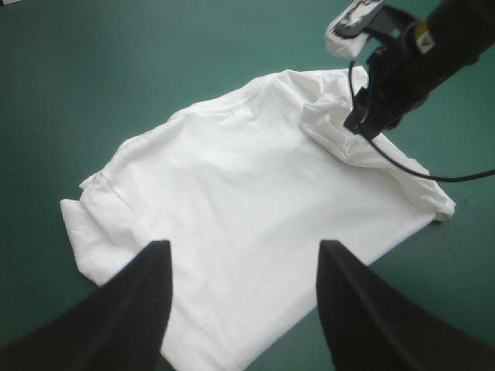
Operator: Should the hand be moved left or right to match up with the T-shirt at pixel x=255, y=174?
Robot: The T-shirt at pixel x=255, y=174? right.
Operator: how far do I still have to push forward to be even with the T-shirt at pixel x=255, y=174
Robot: 35.4 cm.
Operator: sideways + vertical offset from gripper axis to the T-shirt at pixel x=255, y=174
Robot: Go 1.6 cm to the right and 11.1 cm down.
